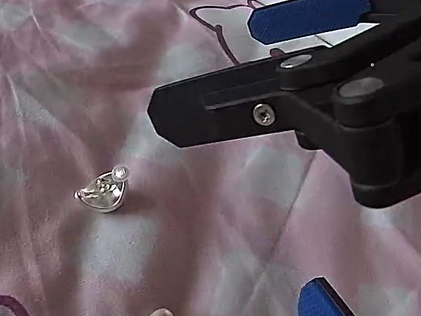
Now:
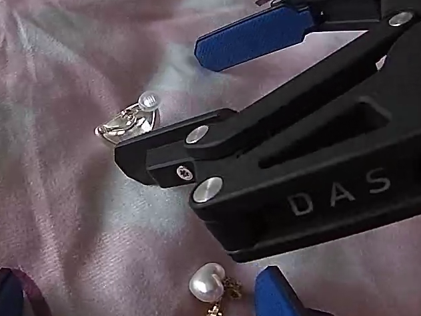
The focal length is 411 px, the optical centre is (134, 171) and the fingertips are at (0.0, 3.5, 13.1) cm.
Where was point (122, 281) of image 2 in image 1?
out of view
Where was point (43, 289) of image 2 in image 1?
out of view
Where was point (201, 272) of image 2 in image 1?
[154, 315]
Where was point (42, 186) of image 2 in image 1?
[30, 238]
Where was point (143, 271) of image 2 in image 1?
[109, 310]
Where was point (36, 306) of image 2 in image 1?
out of view
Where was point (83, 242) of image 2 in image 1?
[62, 283]
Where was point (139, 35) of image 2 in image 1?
[116, 104]
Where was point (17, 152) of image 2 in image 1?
[10, 208]
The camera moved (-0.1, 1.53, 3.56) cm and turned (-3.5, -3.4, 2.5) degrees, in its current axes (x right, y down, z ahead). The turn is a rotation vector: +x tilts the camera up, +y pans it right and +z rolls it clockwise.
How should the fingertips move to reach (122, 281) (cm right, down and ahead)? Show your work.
Match in image 1: out of view, so can't triangulate
Depth ≈ 12.4 cm
Right of the camera = (x - centre x) * depth / focal length = (122 - 134) * 12.4 / 411 = -0.4 cm
Down from the camera = (y - centre y) * depth / focal length = (281 - 171) * 12.4 / 411 = 3.3 cm
From the fingertips = (right, down, depth) - fingertips = (-0.4, 3.3, 12.4) - (0.0, 3.5, 13.1) = (-0.4, -0.2, -0.7) cm
Would closing now pinch that exact spot? yes
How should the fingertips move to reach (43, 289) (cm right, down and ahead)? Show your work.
Match in image 1: out of view, so can't triangulate
Depth ≈ 12.0 cm
Right of the camera ≈ -2.8 cm
Down from the camera ≈ 3.6 cm
From the fingertips = (right, down, depth) - fingertips = (-2.8, 3.6, 12.0) - (0.0, 3.5, 13.1) = (-2.8, 0.1, -1.1) cm
Would closing now pinch that exact spot? maybe
